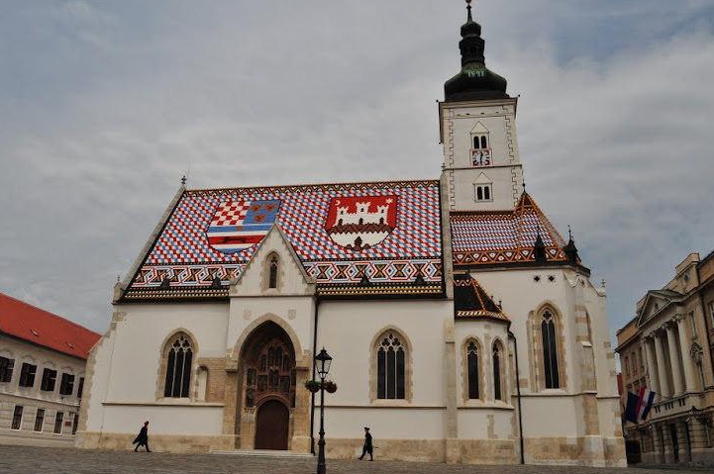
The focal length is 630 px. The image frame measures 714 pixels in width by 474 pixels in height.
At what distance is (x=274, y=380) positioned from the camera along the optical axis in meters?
29.5

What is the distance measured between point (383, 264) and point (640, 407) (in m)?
17.8

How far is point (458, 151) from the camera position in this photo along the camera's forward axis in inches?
1889

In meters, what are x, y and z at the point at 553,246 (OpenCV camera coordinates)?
(10.08, 0.51, 32.41)

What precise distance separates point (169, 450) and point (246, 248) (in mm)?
10479

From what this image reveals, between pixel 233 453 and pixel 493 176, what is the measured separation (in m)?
28.7

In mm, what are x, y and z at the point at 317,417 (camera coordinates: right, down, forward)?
(-1762, 8021, 28057)

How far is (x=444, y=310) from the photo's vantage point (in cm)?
2887

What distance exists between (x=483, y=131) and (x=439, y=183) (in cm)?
1492

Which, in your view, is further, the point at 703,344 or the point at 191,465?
the point at 703,344

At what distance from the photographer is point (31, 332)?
134 ft

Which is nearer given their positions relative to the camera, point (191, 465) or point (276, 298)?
point (191, 465)

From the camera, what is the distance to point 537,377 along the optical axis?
30073 millimetres

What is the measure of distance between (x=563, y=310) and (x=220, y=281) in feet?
55.7

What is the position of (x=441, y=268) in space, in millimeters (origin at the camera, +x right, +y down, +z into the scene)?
(4038, 1521, 30264)

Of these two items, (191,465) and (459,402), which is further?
(459,402)

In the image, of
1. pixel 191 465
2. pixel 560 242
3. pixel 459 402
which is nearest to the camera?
pixel 191 465

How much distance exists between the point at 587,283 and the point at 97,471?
83.7ft

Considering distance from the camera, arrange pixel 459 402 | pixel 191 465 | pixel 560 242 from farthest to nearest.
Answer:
pixel 560 242 → pixel 459 402 → pixel 191 465

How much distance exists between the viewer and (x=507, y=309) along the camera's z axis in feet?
104

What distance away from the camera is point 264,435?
28.8 meters

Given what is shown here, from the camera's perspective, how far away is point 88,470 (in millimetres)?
13836

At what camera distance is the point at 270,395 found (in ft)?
96.0
